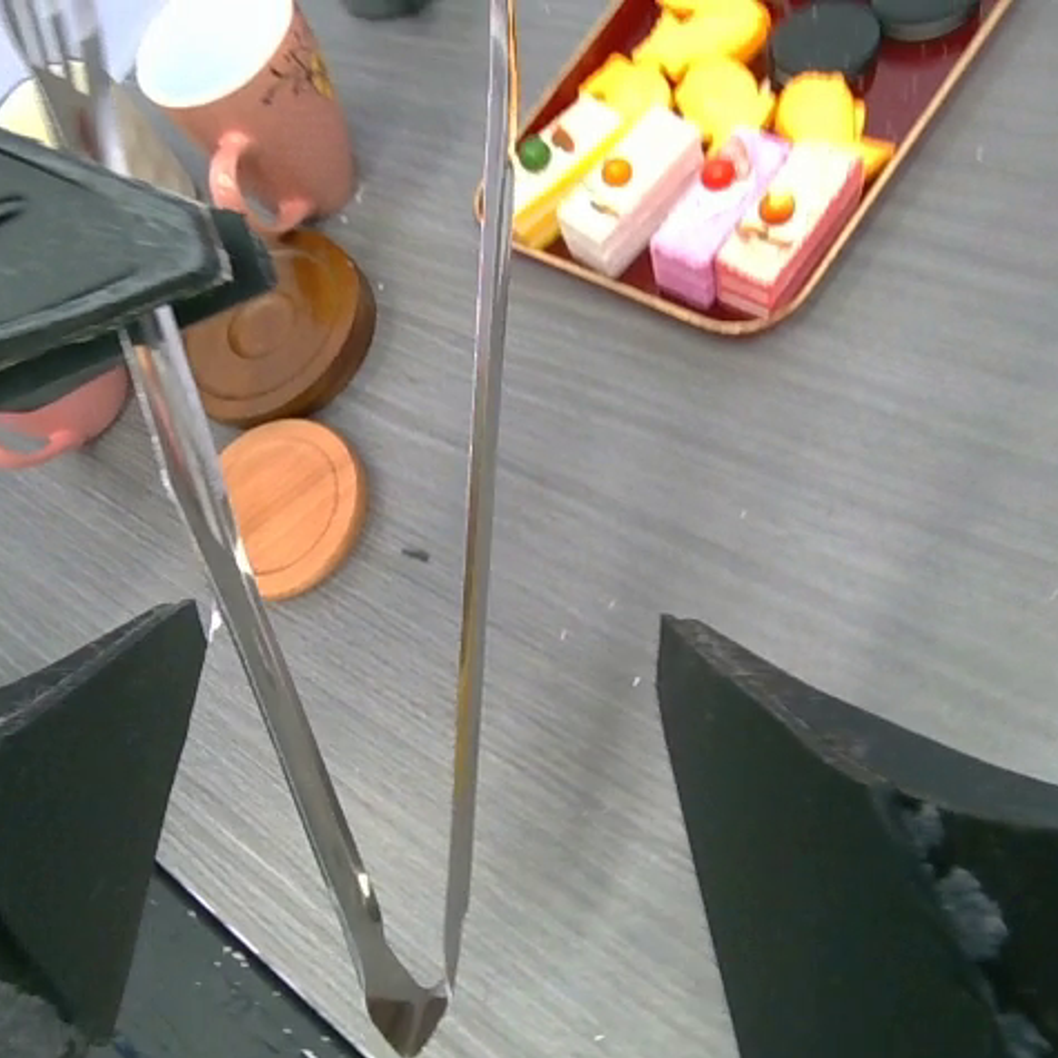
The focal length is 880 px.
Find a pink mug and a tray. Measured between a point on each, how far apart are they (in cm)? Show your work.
Pink mug: at (290, 121), depth ≈ 41.0 cm
Tray: at (914, 79), depth ≈ 37.8 cm
Gap across the image ≈ 27.8 cm
Depth gap = 41.0 - 37.8 = 3.2 cm
Distance = sqrt(gap across the image^2 + depth gap^2) = sqrt(27.8^2 + 3.2^2) = 28.0 cm
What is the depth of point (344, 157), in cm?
45.5
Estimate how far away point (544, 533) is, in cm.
36.8
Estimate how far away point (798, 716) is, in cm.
9.8
